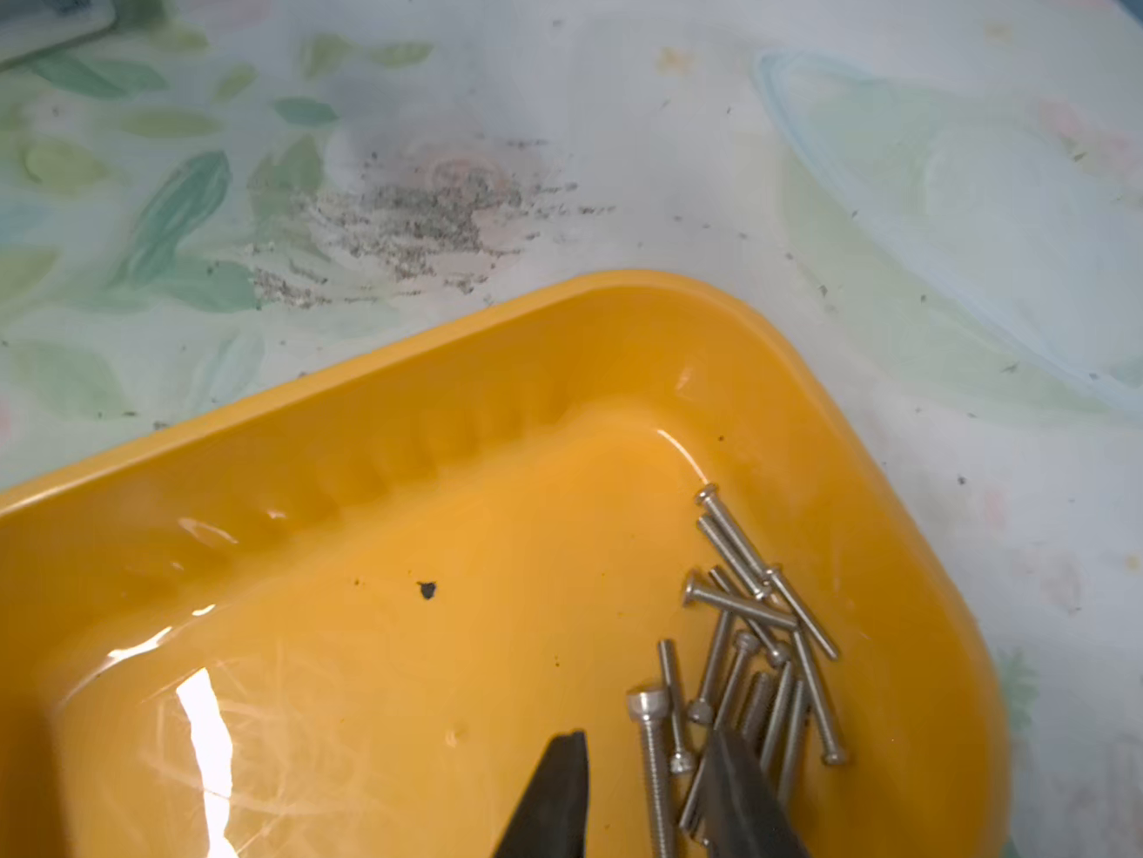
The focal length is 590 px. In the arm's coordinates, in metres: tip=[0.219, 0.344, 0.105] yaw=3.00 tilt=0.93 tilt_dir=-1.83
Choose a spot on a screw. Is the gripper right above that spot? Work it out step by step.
Screw: pixel (648, 701)
Where the gripper would land: (585, 745)
Error right in the picture ~ 0.018 m
Error up in the picture ~ 0.011 m
Picture right, in the arm's axes = (cos(yaw), sin(yaw)) = (cos(3.00), sin(3.00)) = (-0.990, 0.141)
Picture up, in the arm's axes = (-sin(yaw), cos(yaw)) = (-0.141, -0.990)
Move = error right * picture right + error up * picture up = 0.018 * (-0.990, 0.141) + 0.011 * (-0.141, -0.990) = (-0.019, -0.008) m
New position = tip + move = (0.219, 0.344) + (-0.019, -0.008) = (0.200, 0.336) m
Distance to move = sqrt((-0.019)**2 + (-0.008)**2) = 0.021 m
Lined up (within 0.02 m)? 0.021 >= 0.02, so no
